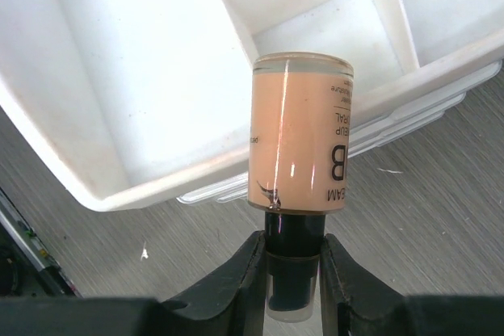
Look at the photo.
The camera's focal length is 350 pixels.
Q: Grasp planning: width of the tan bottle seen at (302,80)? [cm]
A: 3.3 cm
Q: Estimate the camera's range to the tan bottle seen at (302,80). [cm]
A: 11.2 cm
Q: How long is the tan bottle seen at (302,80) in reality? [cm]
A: 5.2 cm
